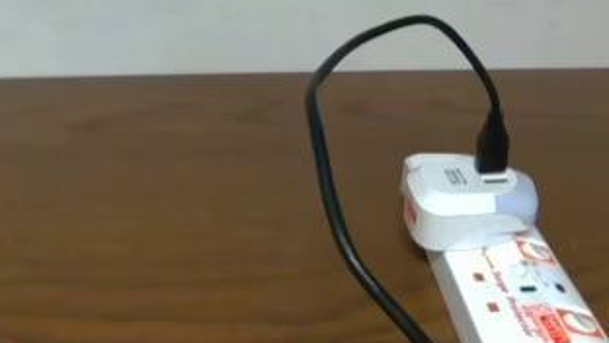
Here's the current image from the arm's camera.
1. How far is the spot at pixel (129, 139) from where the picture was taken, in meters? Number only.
0.505
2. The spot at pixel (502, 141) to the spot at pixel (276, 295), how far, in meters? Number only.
0.151
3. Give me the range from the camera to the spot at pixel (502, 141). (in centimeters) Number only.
35.0
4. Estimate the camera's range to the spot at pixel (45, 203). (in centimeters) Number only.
42.9
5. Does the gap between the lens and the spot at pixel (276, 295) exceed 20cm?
yes
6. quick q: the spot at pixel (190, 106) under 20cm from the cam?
no
